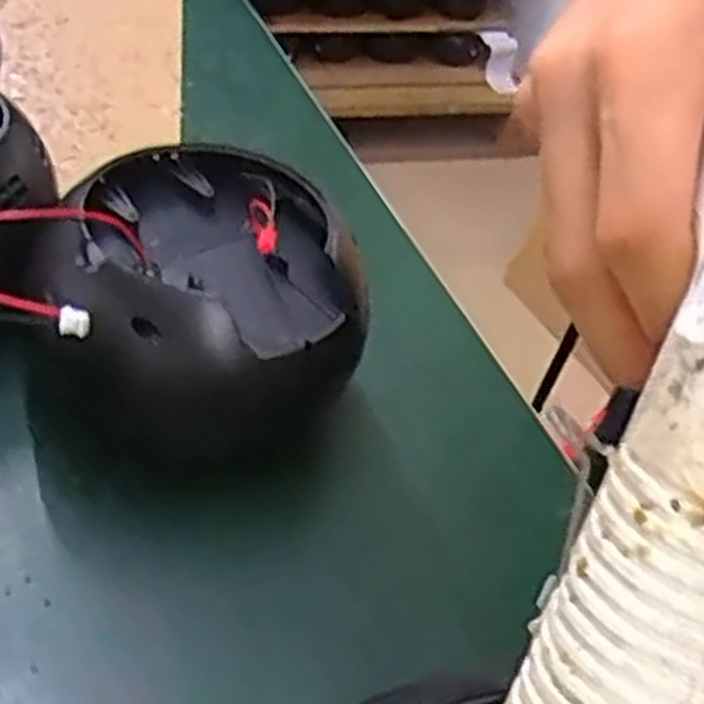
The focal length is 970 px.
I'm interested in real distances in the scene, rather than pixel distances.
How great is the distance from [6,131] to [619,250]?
0.263 meters

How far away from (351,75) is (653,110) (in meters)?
1.720

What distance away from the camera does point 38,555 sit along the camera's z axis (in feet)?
1.109

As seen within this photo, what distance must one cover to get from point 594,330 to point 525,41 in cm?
184.9

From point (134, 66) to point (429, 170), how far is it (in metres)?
1.375

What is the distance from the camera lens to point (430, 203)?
1925 millimetres

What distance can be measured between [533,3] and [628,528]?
1900mm

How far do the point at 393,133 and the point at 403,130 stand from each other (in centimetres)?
2.5

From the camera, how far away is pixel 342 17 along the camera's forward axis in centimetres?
184.3

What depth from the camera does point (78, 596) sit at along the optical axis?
335 millimetres

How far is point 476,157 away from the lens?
6.450 feet

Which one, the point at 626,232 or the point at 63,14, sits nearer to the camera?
the point at 626,232

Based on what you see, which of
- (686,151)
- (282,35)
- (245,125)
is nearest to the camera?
(686,151)

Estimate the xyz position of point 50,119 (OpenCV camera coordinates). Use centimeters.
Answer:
(-17.6, -13.6, 54.4)

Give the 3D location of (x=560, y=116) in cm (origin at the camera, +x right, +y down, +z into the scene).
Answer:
(4.9, -5.6, 23.6)

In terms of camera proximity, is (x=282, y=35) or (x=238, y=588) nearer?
(x=238, y=588)

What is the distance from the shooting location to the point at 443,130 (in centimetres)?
193.7

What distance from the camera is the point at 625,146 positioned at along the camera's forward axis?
21.8 cm

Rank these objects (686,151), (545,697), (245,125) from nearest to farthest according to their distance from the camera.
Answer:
(545,697) < (686,151) < (245,125)

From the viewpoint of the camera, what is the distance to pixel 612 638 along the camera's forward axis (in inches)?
7.35

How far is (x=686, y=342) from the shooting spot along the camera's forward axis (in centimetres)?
18.1

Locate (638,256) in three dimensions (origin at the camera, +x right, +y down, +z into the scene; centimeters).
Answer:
(6.1, -2.1, 21.7)
